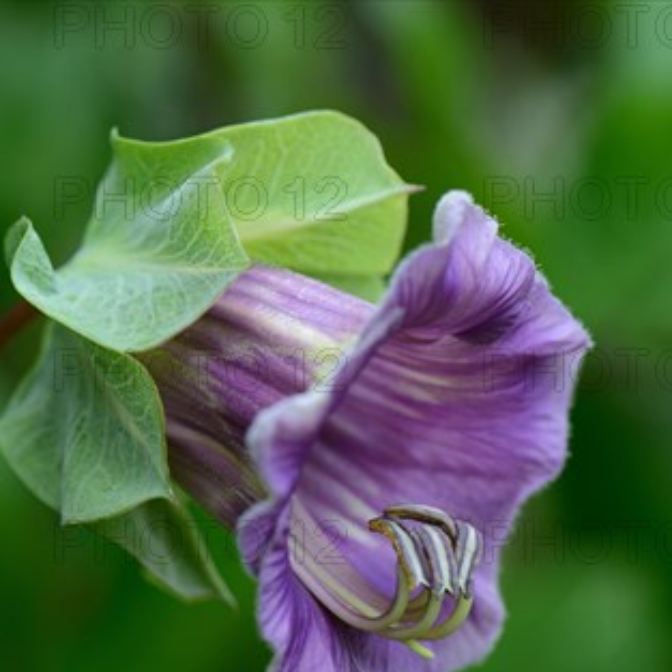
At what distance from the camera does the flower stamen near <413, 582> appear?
275 millimeters
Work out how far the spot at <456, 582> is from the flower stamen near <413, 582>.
4 millimeters
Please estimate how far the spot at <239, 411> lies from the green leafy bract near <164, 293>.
13 millimeters
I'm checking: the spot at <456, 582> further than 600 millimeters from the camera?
no
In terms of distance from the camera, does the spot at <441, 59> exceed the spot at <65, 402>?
yes
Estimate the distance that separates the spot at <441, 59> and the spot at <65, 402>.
160 millimeters
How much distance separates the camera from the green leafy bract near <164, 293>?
277 millimeters
